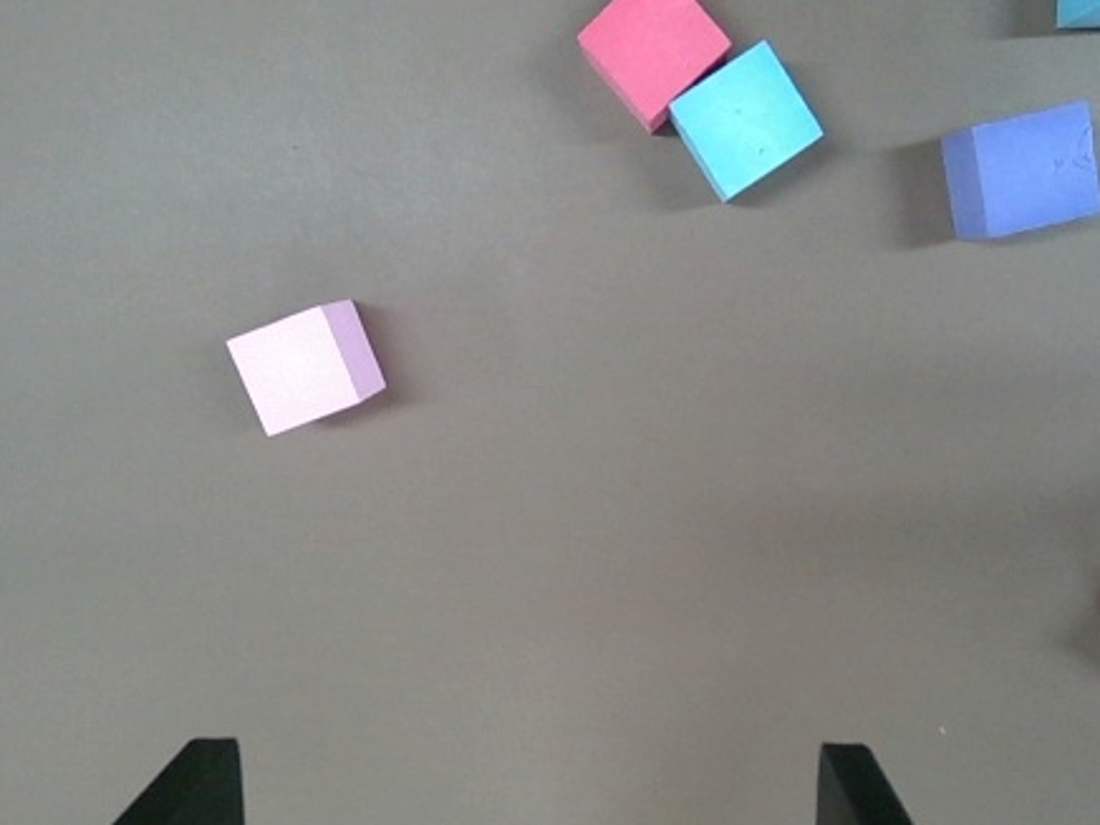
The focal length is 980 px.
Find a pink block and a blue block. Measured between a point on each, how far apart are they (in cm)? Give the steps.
Pink block: pixel (652, 41), depth ≈ 51.6 cm
Blue block: pixel (743, 117), depth ≈ 52.0 cm
Offset in the image plane ≈ 6.2 cm
Depth offset = 52.0 - 51.6 = 0.4 cm
Distance = sqrt(offset in the image plane^2 + depth offset^2) = sqrt(6.2^2 + 0.4^2) = 6.2 cm
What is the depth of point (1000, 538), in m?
0.613
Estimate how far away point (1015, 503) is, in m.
0.608
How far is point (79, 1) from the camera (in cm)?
58.9
